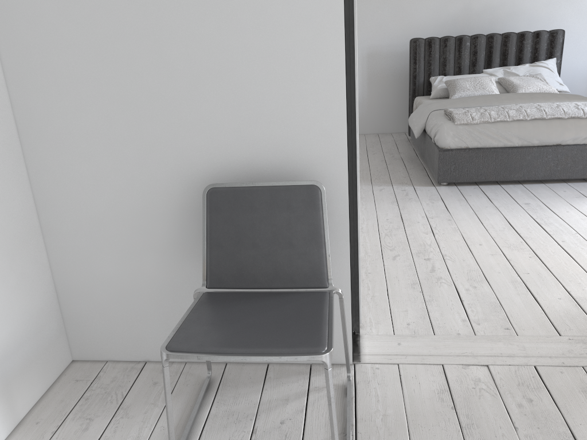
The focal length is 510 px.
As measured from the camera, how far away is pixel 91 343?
2.15m

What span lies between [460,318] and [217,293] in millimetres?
1192

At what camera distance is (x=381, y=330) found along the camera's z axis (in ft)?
7.41

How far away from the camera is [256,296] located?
66.6 inches

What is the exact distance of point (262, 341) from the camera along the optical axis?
4.64ft

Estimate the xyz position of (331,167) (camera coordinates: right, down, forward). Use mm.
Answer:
(133, -179, 1779)

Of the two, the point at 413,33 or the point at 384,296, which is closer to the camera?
the point at 384,296

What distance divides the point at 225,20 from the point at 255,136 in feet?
1.26

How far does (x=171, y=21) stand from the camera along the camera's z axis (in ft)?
5.48

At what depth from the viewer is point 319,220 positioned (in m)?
1.70

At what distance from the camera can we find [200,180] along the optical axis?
6.06 feet

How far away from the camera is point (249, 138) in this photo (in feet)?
5.83

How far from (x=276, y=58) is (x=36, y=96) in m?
0.87

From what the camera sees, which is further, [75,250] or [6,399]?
[75,250]

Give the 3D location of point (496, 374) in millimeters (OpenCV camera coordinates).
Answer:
(768, 595, 1927)

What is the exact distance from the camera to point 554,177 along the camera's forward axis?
413cm

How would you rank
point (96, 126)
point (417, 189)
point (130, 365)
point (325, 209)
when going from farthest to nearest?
point (417, 189)
point (130, 365)
point (96, 126)
point (325, 209)

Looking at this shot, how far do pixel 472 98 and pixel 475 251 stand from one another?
241 cm

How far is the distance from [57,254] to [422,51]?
16.2 ft

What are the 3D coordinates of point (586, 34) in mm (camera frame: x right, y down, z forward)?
(3466, -2182, 6020)

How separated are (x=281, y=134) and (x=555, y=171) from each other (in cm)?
319

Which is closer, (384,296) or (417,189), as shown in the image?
(384,296)

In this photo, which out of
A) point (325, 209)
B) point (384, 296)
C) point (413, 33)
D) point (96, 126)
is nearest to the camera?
point (325, 209)
